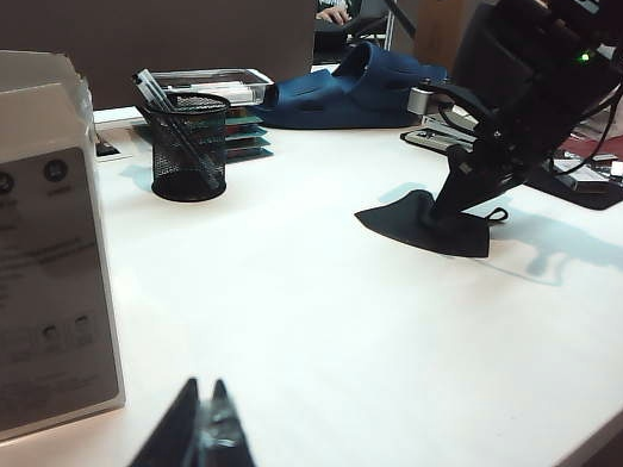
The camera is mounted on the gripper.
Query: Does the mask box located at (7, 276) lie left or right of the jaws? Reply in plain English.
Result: Looks like left.
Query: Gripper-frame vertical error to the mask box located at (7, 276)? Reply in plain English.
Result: It's 8.2 cm down.
